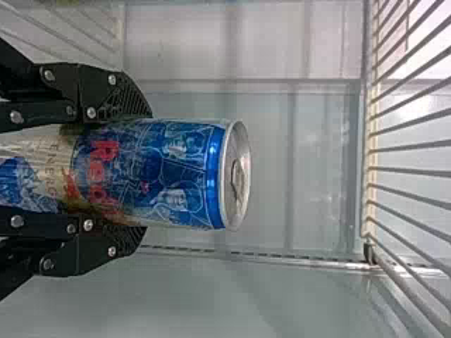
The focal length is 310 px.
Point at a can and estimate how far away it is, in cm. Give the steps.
Pixel: (154, 172)
Edge pixels: (120, 223), (122, 121)
Apparent span = √((122 - 120)² + (223 - 121)²) = 102 px
Actual span ≈ 4.7 cm
Depth = focal length · actual span / apparent span = 310 · 4.7 / 102 = 14.3 cm
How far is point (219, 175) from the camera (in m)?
0.125
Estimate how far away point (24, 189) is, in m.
0.146
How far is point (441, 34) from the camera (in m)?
0.303
